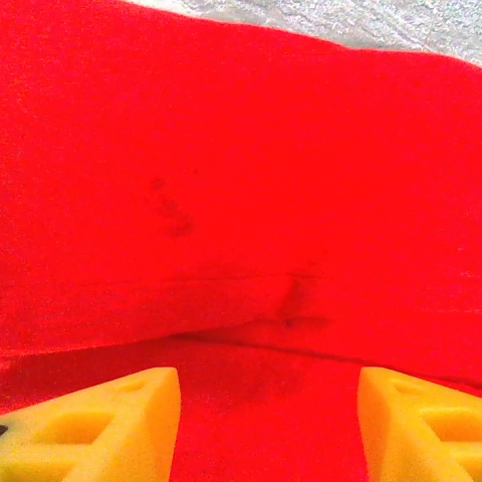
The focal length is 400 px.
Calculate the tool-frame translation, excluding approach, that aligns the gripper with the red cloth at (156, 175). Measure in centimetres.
left: 3.7, up: 3.6

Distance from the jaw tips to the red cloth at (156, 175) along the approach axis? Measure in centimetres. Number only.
5.6

